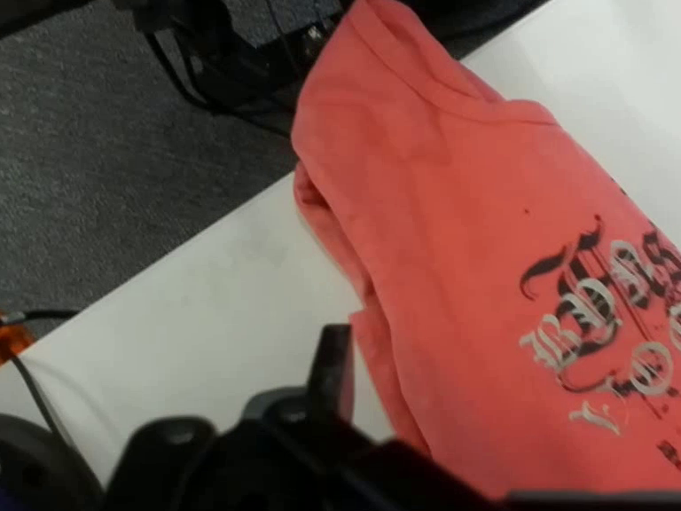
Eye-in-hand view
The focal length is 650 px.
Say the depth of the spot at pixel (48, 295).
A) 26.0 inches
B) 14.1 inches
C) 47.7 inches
C)
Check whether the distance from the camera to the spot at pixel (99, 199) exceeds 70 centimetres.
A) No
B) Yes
B)
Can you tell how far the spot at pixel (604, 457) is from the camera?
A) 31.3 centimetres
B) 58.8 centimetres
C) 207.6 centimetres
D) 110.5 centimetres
A)
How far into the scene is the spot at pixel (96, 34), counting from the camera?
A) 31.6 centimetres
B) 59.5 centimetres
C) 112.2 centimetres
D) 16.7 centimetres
C)
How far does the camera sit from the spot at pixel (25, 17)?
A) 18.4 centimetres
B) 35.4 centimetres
B)
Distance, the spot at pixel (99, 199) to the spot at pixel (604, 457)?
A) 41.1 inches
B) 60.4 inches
A)
